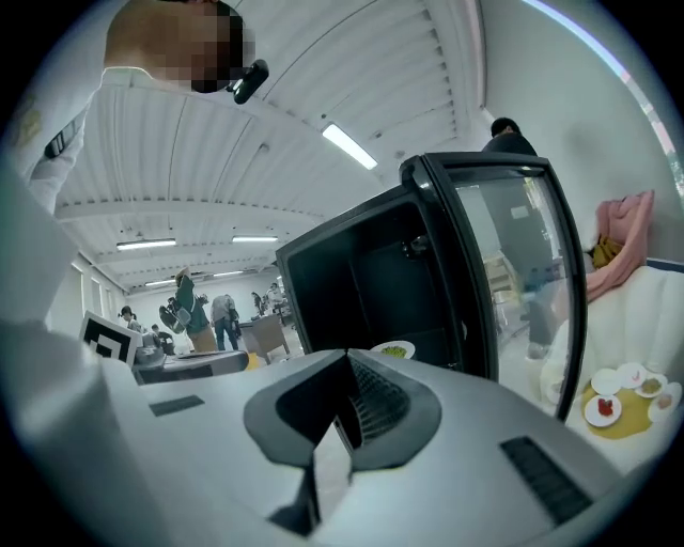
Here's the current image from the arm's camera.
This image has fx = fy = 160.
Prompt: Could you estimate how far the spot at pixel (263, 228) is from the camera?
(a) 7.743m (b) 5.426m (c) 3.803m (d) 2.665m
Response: (c)

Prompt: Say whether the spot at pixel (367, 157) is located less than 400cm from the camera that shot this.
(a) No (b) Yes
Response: (b)

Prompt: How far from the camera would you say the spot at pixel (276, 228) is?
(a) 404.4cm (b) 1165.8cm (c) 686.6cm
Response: (a)

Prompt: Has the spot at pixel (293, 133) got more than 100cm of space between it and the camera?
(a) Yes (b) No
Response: (a)

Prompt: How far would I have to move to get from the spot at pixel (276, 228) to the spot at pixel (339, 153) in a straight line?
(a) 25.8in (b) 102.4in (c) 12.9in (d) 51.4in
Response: (b)

